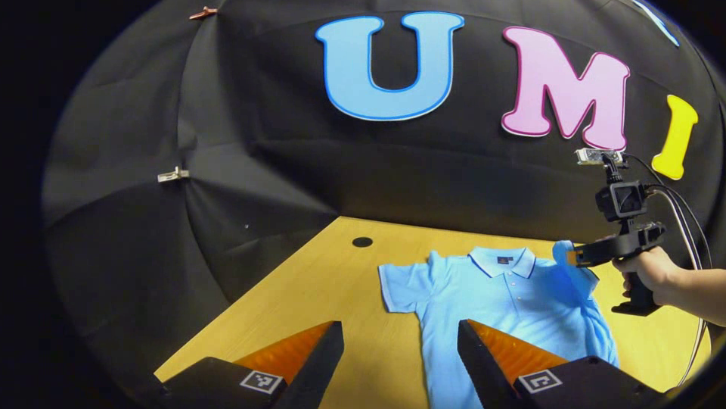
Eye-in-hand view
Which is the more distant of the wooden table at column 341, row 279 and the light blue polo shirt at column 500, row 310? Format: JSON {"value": "wooden table"}
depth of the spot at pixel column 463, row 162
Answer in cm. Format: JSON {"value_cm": 51.2}
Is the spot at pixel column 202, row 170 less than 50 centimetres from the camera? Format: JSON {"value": false}
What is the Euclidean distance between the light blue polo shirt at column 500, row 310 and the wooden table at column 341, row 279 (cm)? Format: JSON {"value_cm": 31.2}
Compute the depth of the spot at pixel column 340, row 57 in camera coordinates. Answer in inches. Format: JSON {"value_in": 18.5}
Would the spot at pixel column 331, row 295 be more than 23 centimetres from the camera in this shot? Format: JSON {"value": true}
